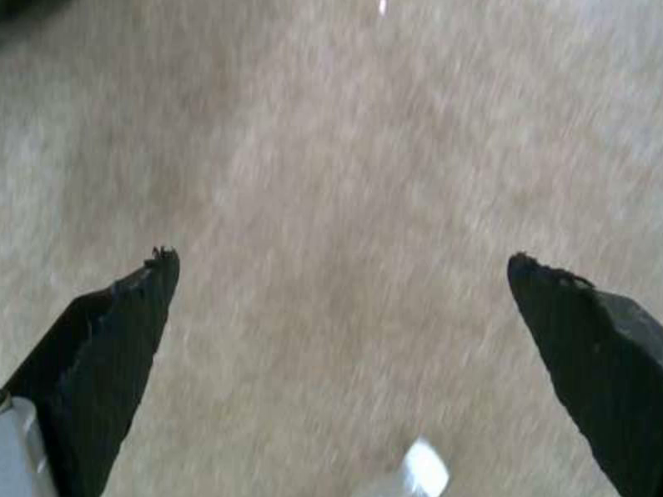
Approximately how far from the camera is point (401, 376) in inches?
13.47

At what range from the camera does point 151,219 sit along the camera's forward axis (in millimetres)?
329

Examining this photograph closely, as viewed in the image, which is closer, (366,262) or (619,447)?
(619,447)

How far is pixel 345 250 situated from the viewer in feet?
1.144

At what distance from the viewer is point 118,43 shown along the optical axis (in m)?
0.343

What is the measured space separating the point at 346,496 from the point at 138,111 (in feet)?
0.968

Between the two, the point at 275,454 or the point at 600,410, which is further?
the point at 275,454

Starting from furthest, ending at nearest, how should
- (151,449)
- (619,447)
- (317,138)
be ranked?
1. (317,138)
2. (151,449)
3. (619,447)

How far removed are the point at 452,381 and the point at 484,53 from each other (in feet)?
0.751

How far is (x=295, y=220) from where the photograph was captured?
34.6 centimetres

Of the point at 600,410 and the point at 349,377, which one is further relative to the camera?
the point at 349,377

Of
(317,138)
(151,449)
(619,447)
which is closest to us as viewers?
(619,447)

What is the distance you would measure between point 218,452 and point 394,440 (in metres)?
0.142

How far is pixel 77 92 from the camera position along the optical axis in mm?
333

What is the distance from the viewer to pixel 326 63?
36.8 cm

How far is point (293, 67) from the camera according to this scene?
363 millimetres

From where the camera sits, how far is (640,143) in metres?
0.403

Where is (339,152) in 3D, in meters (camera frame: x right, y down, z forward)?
(0.007, -0.063, 0.359)

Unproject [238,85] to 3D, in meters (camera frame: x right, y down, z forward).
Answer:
(-0.081, -0.106, 0.354)

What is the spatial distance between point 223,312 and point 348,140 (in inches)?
6.08

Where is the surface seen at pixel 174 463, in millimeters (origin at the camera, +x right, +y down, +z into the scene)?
(-123, 126, 309)

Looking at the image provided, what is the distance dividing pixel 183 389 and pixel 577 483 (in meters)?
0.338

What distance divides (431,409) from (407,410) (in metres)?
0.021
